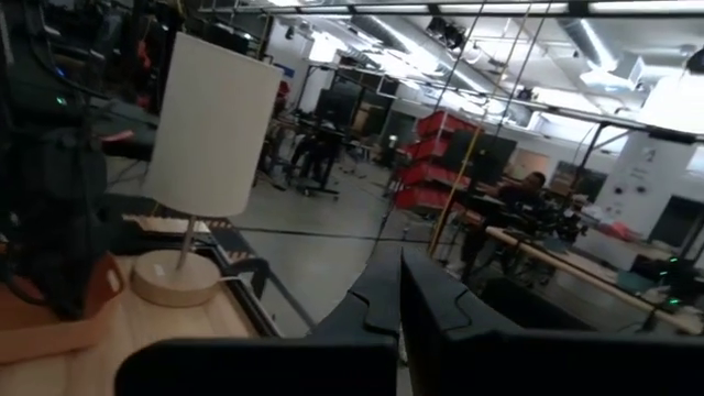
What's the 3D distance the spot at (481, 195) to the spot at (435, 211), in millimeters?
1041

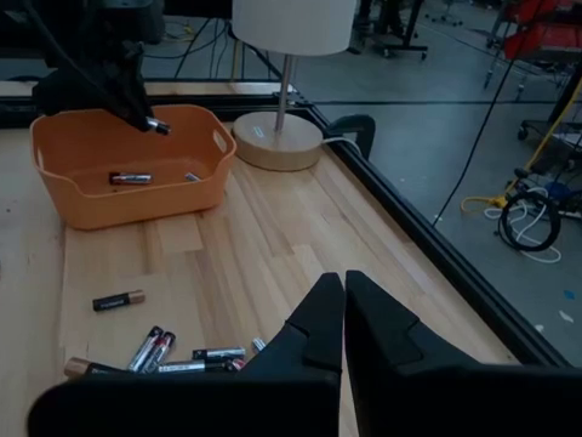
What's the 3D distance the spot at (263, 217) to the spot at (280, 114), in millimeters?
188

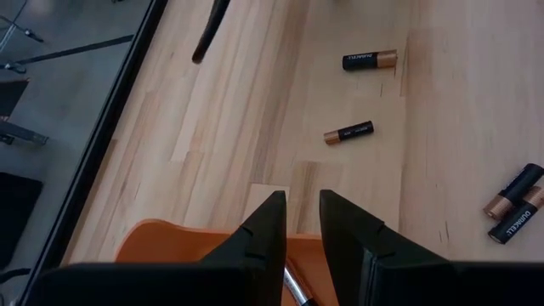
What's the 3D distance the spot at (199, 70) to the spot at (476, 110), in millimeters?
314

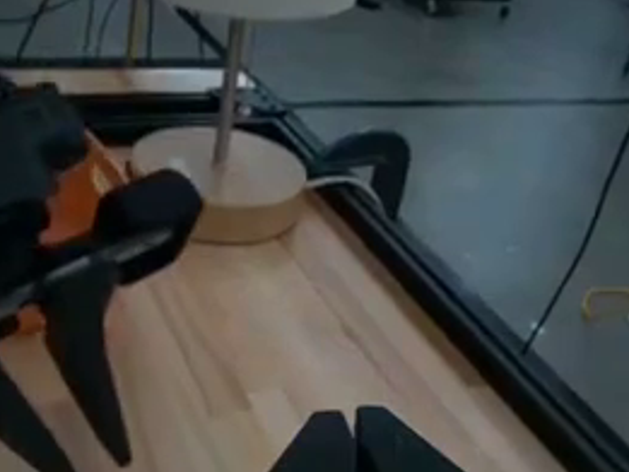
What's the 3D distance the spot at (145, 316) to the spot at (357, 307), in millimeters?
148

